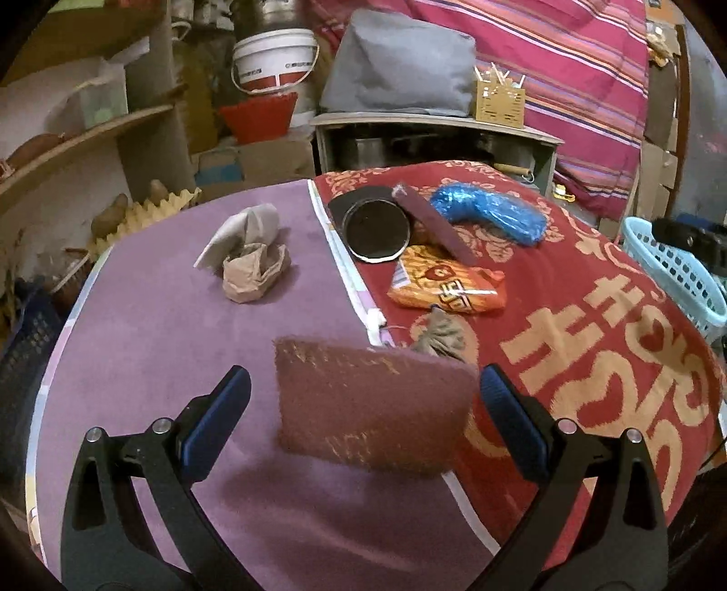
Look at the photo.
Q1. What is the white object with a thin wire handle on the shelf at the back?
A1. A plastic bucket

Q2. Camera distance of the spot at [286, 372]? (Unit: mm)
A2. 115

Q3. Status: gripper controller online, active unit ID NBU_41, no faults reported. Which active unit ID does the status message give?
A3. The active unit ID is NBU_41.

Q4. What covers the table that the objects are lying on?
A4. The table is covered by a plain purple cloth and a red cloth with a tan pattern.

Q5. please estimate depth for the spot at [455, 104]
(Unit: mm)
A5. 676

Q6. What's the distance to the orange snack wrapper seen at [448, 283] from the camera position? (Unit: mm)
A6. 185

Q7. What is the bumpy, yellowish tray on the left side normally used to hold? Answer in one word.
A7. Eggs

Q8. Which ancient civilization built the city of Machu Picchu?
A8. The Inca

